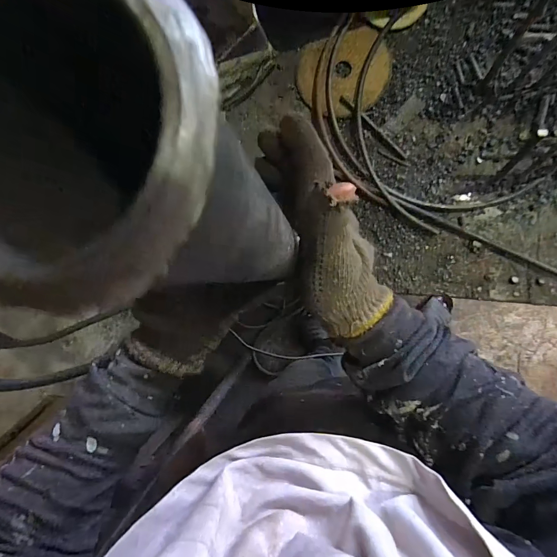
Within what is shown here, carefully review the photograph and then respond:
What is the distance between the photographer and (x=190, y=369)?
296mm

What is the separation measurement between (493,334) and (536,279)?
101.8cm

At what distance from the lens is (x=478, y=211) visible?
0.318 metres

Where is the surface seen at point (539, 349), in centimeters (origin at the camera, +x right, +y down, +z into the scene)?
(88.0, 24.1, 114.4)

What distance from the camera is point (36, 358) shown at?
689 mm

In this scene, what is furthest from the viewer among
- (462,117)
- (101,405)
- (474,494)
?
(462,117)

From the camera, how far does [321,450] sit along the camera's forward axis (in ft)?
0.861

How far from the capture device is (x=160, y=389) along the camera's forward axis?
0.967ft

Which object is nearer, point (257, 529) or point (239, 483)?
point (257, 529)

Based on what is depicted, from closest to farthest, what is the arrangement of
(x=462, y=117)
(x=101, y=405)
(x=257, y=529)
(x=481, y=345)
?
1. (x=257, y=529)
2. (x=101, y=405)
3. (x=462, y=117)
4. (x=481, y=345)

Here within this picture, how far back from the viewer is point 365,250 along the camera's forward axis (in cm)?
24.1

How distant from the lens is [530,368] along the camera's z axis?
3.768ft

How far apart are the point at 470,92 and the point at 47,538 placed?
50.2 centimetres

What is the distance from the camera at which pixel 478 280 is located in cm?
31.6

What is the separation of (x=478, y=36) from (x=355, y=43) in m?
0.110

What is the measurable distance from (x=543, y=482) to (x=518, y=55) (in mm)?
343

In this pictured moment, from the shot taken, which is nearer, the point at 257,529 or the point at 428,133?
the point at 257,529

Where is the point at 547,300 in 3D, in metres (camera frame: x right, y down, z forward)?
(0.242, 0.020, 0.305)

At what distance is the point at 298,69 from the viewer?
333 millimetres

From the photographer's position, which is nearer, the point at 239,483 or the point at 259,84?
the point at 239,483

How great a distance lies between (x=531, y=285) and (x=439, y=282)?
78 mm

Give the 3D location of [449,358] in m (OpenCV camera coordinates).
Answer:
(0.125, 0.059, 0.249)

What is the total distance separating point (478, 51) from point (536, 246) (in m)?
0.186
